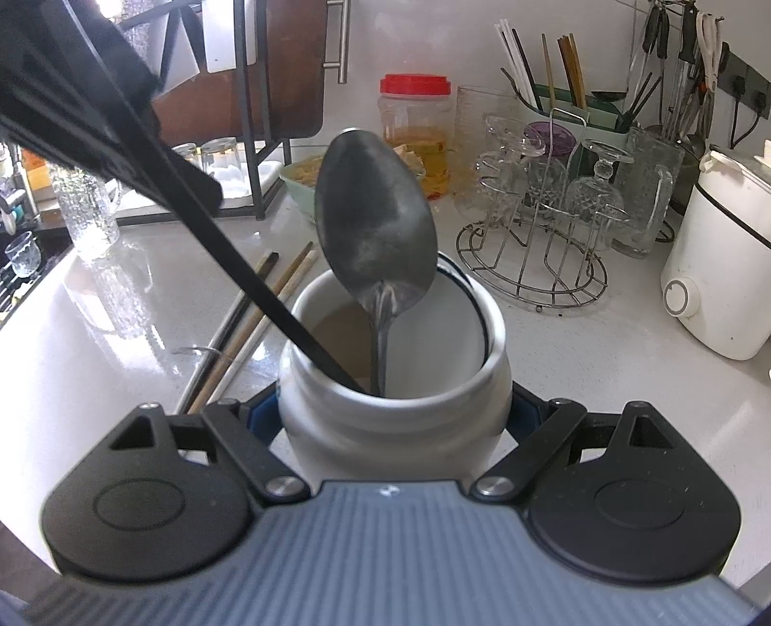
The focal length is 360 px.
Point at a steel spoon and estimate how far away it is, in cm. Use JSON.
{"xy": [376, 226], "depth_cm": 8.9}
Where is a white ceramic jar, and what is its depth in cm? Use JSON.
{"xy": [395, 423], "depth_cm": 7.8}
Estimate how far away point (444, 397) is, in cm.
7.9
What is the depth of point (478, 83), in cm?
43.5
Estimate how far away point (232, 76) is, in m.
0.38
